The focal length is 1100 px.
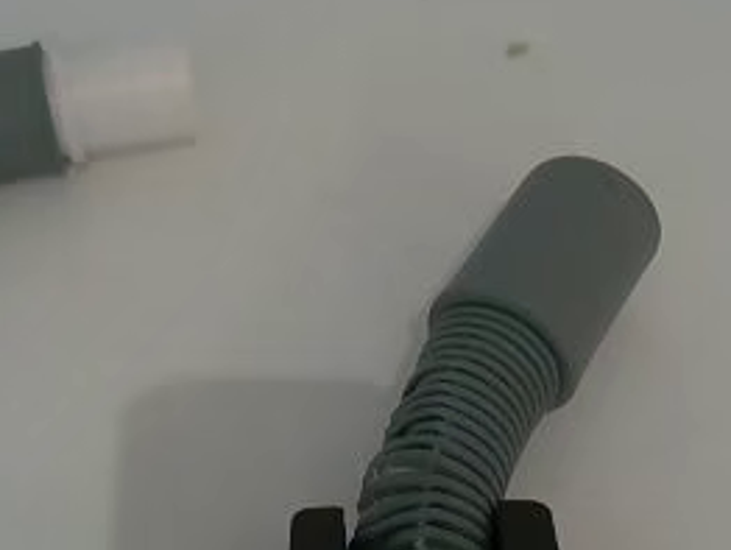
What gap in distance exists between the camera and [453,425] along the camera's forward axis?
168 mm

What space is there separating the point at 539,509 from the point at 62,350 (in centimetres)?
9.1

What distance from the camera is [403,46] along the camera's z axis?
0.24m

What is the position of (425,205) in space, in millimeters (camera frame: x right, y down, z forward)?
(12, -13, 217)

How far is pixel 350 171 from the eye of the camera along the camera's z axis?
222 mm

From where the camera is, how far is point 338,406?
19.1 centimetres

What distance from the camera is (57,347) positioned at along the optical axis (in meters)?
0.20

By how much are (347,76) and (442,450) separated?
0.332ft

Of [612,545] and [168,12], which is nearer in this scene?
[612,545]

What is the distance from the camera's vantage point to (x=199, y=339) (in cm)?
19.9

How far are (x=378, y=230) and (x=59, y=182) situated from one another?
64 mm

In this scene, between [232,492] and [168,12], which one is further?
[168,12]

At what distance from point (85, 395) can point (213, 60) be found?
0.08 meters

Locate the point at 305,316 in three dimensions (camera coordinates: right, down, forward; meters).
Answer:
(-0.011, 0.008, 0.202)

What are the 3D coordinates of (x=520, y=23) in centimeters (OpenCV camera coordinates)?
(3.4, -5.4, 24.8)

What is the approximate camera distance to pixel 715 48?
0.24 meters

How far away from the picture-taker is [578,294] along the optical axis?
0.598ft

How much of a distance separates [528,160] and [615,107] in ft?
0.08

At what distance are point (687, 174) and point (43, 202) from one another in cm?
12.8

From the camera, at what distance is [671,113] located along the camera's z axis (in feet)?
0.77
